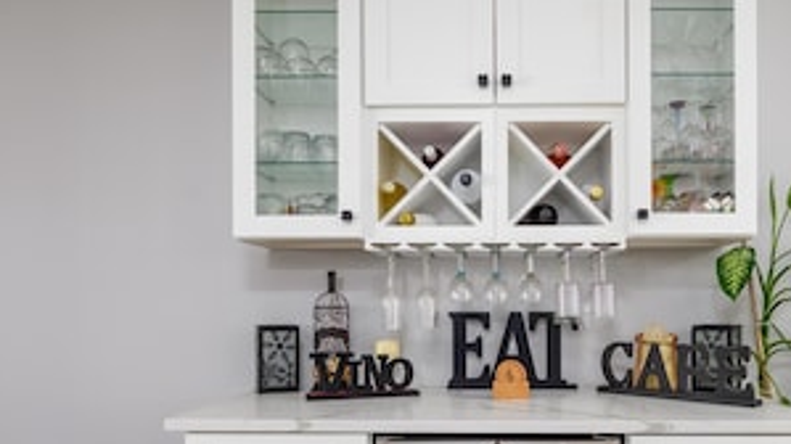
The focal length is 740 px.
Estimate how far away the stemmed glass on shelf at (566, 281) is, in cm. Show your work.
Edge pixels: (568, 248), (568, 321)
Real size: about 23.8 cm
Size in pixels = 321 - 248 = 73 px
Depth = focal length * real size / size in pixels = 740 * 23.8 / 73 = 241.3 cm
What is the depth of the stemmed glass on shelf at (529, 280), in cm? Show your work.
Edge pixels: (530, 248), (530, 312)
Real size: about 21.3 cm
Size in pixels = 312 - 248 = 64 px
Depth = focal length * real size / size in pixels = 740 * 21.3 / 64 = 246.3 cm
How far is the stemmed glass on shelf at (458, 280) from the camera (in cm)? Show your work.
Edge pixels: (463, 250), (457, 311)
Real size: about 21.2 cm
Size in pixels = sqrt((463 - 457)^2 + (311 - 250)^2) = 61 px
Depth = focal length * real size / size in pixels = 740 * 21.2 / 61 = 257.2 cm
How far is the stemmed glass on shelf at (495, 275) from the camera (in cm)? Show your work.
Edge pixels: (496, 247), (496, 312)
Real size: about 21.9 cm
Size in pixels = 312 - 247 = 65 px
Depth = focal length * real size / size in pixels = 740 * 21.9 / 65 = 249.3 cm
